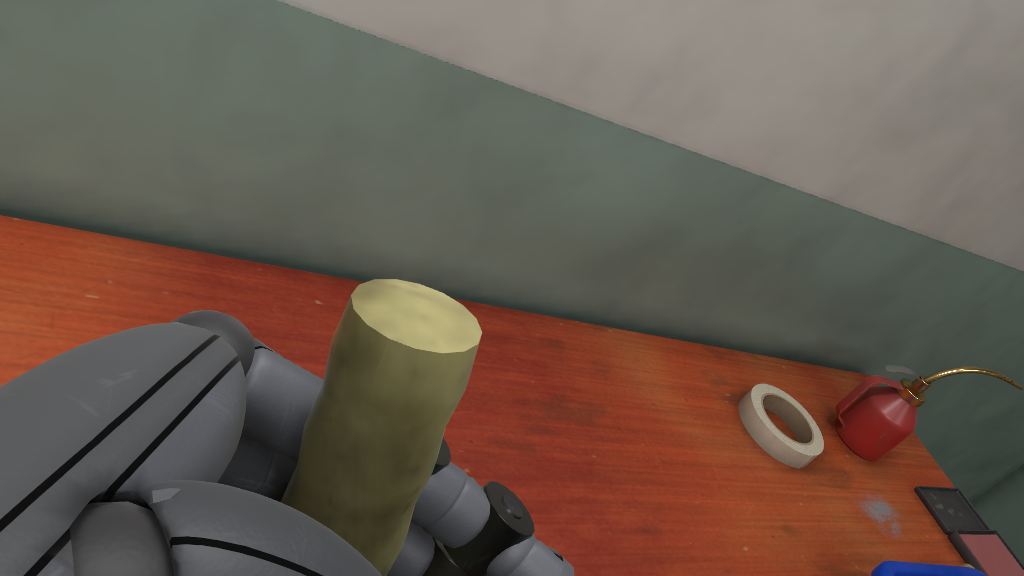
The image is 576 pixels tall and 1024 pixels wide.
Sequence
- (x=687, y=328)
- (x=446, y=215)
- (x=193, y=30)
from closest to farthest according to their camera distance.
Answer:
(x=193, y=30)
(x=446, y=215)
(x=687, y=328)

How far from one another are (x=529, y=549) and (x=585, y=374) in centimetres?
80.8

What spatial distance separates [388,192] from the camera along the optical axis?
31.82 inches

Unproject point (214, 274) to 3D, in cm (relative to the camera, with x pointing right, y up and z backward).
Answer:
(-26.9, 1.2, -76.3)

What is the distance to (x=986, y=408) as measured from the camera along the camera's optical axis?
163.5 cm

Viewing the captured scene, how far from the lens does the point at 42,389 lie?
85mm

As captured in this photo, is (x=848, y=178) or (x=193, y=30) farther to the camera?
(x=848, y=178)

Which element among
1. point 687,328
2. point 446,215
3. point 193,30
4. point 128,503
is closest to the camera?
point 128,503

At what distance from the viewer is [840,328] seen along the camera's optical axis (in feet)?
4.098

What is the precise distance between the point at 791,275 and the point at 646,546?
475 mm

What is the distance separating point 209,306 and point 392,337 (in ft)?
2.214

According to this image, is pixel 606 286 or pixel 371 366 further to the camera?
pixel 606 286

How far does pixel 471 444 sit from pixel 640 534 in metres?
0.186

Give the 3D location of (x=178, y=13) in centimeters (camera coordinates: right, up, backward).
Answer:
(-24.8, 20.4, -62.7)

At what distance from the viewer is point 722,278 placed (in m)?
1.071

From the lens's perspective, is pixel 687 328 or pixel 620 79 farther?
pixel 687 328

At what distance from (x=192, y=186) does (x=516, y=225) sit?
324 mm

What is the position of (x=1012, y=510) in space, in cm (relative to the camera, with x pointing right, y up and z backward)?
(114.9, -51.1, -194.0)

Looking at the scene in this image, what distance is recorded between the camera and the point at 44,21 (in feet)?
1.977

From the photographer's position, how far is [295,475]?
4.74 inches

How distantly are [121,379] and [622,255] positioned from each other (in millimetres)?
906

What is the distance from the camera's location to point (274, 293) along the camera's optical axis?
78.5cm

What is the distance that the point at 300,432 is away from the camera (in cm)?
12.5
